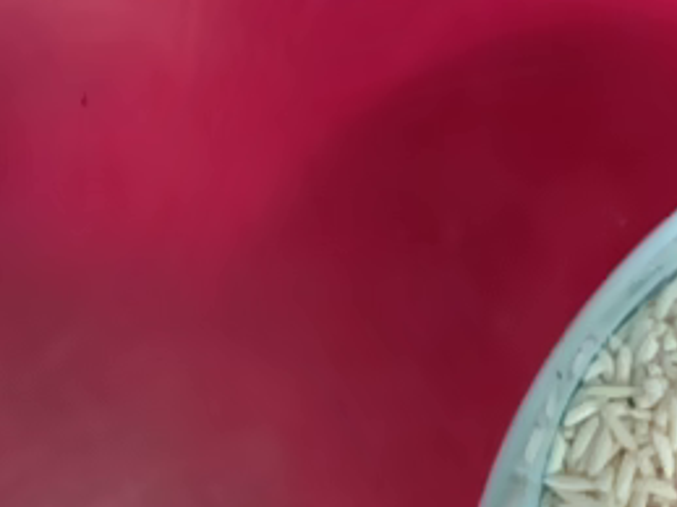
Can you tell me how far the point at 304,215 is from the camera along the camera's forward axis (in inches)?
5.03

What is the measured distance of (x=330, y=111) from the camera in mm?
126

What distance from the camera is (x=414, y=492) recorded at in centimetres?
12.7

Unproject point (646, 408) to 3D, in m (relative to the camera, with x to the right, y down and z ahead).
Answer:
(0.039, 0.020, 0.102)

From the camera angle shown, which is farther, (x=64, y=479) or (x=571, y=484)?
(x=64, y=479)

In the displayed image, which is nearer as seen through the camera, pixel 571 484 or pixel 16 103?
pixel 571 484

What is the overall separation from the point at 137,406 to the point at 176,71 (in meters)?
0.051

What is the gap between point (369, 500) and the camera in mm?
128

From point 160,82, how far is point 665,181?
0.247 ft

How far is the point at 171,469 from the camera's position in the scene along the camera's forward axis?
0.135m

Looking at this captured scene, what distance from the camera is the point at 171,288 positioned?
5.24 inches

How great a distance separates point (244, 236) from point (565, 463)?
5.7cm

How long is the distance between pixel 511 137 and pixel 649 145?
0.065 ft

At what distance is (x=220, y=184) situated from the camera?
0.130m

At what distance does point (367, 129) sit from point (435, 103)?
11mm

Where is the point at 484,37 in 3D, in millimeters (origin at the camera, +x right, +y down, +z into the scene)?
(21, -31, 120)

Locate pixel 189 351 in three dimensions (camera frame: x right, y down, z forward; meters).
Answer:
(-0.022, 0.015, 0.133)

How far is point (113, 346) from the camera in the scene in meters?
0.136

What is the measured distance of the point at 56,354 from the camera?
138mm
